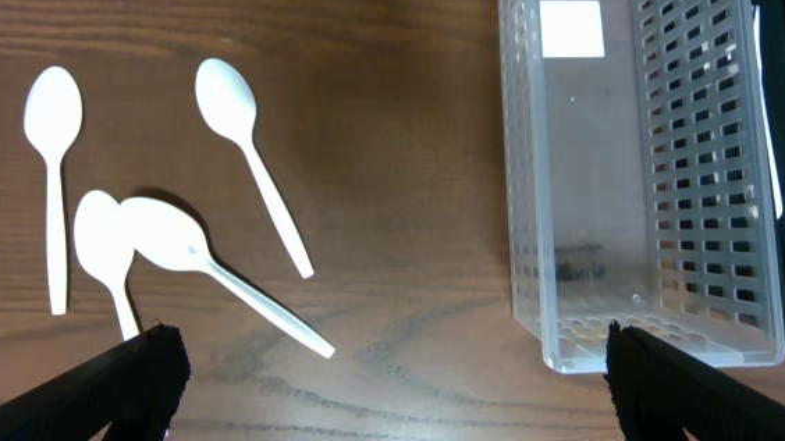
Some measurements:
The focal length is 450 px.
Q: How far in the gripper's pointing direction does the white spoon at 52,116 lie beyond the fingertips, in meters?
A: approximately 0.226 m
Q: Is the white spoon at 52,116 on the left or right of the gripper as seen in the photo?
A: left
